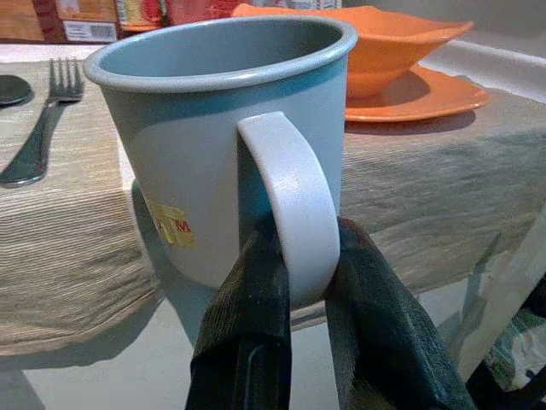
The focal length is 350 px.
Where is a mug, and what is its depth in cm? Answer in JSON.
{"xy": [226, 107], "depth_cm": 8.7}
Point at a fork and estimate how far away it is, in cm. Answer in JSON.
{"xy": [27, 168], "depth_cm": 18.6}
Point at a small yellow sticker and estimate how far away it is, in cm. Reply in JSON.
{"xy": [171, 224], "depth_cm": 12.5}
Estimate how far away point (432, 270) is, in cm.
34.7
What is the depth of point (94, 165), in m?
0.196
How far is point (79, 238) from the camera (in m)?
0.177
